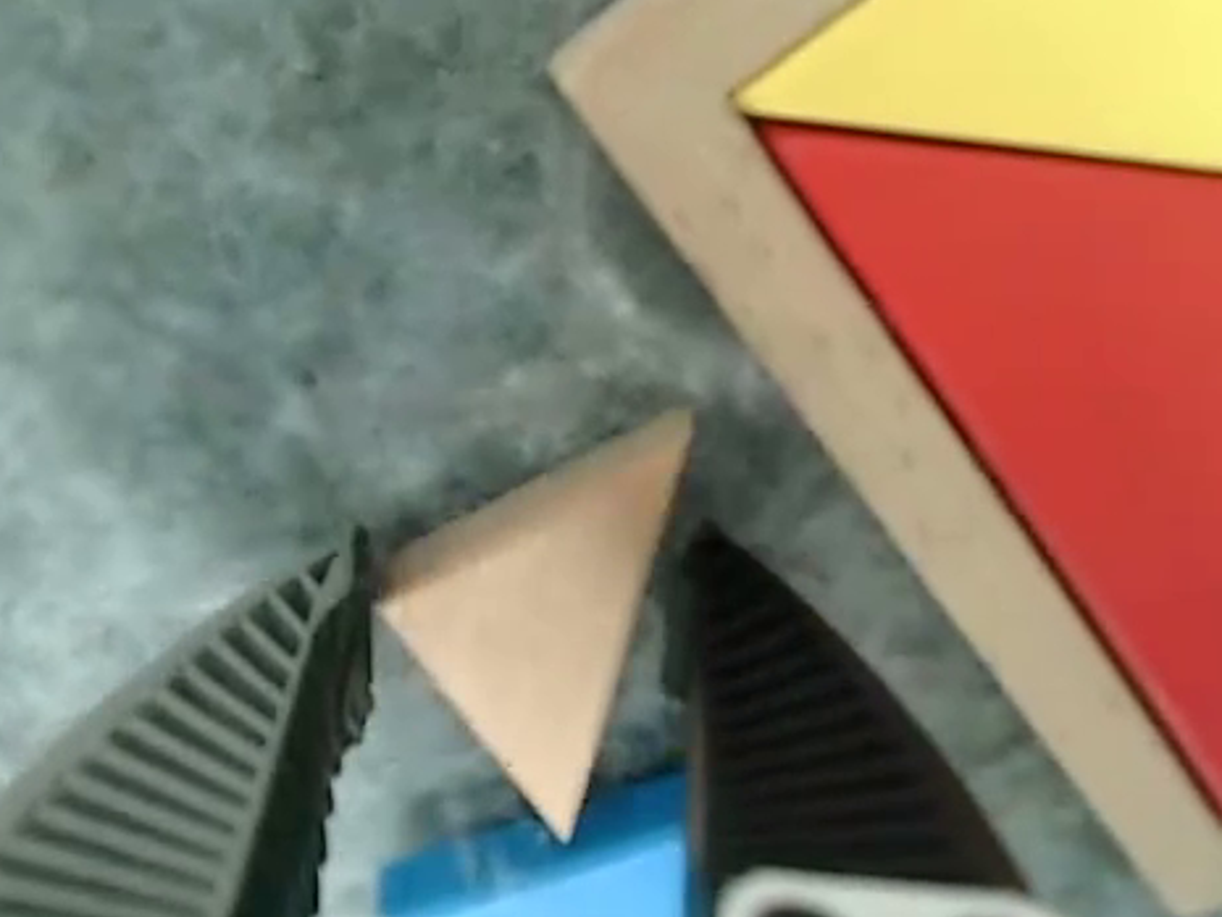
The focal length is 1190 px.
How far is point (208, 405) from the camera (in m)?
0.101
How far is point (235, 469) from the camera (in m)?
0.104
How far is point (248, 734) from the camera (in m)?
0.094
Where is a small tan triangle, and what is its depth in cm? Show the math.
Pixel: (540, 626)
Opposite edges: (397, 555), (633, 627)
Size in the image = √((633 - 397)² + (627 - 555)²) = 247 px
True size ≈ 2.2 cm
Distance from the camera = focal length × true size / size in the image = 1190 × 2.2 / 247 = 10.6 cm
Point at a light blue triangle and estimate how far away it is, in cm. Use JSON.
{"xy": [574, 897], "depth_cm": 11.7}
